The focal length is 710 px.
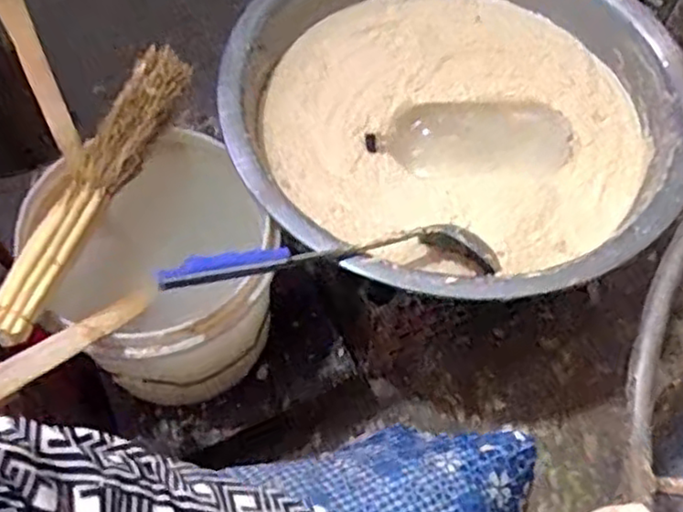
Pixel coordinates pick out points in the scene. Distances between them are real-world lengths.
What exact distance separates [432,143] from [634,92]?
26.4 cm

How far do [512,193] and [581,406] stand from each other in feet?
1.31

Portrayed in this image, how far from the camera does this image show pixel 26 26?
706 millimetres

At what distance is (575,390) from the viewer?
1034mm

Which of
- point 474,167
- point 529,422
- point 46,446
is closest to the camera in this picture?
point 46,446

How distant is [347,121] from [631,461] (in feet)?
1.67

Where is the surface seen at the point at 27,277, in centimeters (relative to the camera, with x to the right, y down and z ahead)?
(-27.9, 1.9, 63.5)

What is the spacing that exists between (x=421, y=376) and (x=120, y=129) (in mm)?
535

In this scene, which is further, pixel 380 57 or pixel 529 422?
pixel 529 422

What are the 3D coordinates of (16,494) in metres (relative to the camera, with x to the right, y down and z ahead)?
(-0.130, 0.095, 0.286)

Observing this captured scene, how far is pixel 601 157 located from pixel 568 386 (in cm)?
36.8

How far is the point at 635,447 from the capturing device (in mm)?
477

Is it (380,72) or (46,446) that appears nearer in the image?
(46,446)

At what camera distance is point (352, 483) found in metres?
0.49

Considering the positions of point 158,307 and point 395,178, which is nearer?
point 158,307

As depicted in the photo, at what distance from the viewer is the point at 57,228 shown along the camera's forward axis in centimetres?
65.3

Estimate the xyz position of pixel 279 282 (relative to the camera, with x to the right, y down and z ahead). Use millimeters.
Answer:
(-82, 34, 935)

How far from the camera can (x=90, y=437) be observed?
13.88 inches

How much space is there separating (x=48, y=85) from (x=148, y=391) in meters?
0.35

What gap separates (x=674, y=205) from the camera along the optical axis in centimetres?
71.9

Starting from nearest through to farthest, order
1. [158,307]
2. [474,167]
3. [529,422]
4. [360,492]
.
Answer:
[360,492], [158,307], [474,167], [529,422]

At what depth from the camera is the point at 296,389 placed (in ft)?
2.92

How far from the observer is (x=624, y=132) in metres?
0.85
